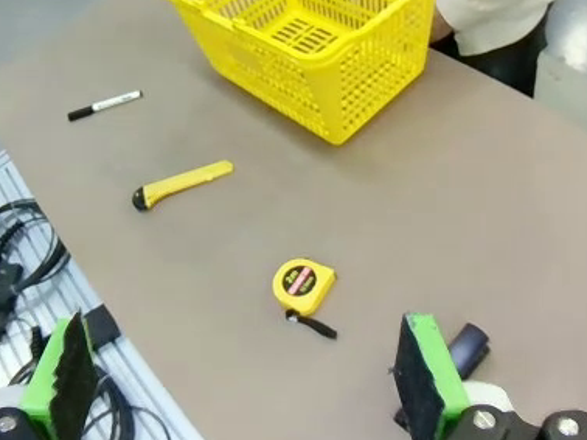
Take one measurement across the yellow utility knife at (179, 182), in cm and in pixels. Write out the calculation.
Actual span ≈ 14.1 cm
Endpoints: (133, 203), (226, 162)
Span in pixels = √((226 - 133)² + (203 - 162)²) = 102 px
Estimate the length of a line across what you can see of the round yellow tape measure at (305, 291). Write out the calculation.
Actual span ≈ 7.4 cm
Endpoints: (305, 258), (305, 324)
Span in pixels = 324 - 258 = 66 px
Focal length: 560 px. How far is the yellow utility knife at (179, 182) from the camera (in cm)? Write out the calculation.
Distance = focal length × actual span / span in pixels = 560 × 14.1 / 102 = 77.4 cm
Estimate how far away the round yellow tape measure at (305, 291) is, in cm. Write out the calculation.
Distance = focal length × actual span / span in pixels = 560 × 7.4 / 66 = 62.8 cm
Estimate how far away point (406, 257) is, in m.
0.610
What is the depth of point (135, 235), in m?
0.740
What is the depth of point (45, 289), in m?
0.906
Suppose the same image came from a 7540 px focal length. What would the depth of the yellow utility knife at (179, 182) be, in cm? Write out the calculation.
Distance = focal length × actual span / span in pixels = 7540 × 14.1 / 102 = 1042.3 cm
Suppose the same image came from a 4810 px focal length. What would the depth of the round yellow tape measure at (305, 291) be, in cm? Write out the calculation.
Distance = focal length × actual span / span in pixels = 4810 × 7.4 / 66 = 539.3 cm
